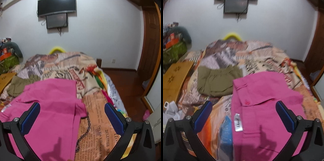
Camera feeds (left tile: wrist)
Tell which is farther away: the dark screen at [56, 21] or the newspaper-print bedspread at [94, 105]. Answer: the dark screen
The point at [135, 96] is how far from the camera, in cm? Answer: ~109.7 cm
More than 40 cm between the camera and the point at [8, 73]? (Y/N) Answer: Y
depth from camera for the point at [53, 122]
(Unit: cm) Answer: ~21.0 cm
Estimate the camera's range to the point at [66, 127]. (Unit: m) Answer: ~0.208 m
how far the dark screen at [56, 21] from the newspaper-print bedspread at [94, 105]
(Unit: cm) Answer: ~145.3 cm
